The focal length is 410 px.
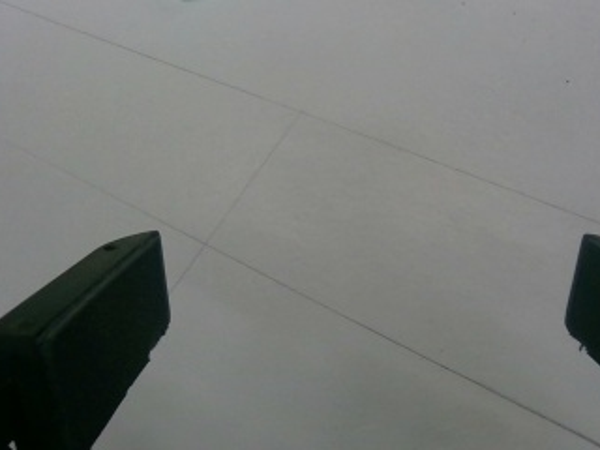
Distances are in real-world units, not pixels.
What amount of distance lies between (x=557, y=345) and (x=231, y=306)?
0.457ft

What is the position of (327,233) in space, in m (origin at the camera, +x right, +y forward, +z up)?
(0.013, 0.196, -0.004)

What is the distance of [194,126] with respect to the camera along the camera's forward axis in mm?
239

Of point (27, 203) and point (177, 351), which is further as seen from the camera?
point (27, 203)

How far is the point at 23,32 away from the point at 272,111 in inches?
8.07

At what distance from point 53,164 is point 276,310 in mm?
159

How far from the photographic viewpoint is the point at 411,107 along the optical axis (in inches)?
8.83

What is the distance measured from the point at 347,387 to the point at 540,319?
0.282 ft

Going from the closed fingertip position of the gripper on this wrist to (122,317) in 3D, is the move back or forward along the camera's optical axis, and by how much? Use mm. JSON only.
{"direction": "back", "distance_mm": 34}

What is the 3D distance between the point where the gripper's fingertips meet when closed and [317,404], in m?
0.082

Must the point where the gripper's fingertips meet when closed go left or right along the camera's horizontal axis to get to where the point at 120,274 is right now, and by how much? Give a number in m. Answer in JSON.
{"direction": "left", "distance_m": 0.049}

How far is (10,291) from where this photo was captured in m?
0.206

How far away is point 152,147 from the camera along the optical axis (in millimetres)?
236

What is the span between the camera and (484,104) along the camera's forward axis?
219 millimetres

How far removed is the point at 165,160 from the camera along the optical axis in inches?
9.07

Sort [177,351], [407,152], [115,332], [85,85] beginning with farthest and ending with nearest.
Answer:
[85,85], [407,152], [177,351], [115,332]

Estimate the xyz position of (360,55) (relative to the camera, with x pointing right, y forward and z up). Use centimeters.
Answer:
(3.8, 24.9, 10.5)

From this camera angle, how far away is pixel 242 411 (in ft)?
0.543

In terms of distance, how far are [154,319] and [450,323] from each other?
12.6 cm

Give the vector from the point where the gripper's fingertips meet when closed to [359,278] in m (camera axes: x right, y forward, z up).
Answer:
(0.011, 0.072, -0.016)

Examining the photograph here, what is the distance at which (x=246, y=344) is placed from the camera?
0.583ft

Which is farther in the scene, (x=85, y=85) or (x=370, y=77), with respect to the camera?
(x=85, y=85)

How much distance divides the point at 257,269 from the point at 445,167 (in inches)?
4.21

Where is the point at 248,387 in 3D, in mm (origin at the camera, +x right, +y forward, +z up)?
(-21, 170, -67)

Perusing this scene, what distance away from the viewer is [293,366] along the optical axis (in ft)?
0.559

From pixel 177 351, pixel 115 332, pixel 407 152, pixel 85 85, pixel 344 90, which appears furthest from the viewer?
pixel 85 85

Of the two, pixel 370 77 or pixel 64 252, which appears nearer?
pixel 64 252
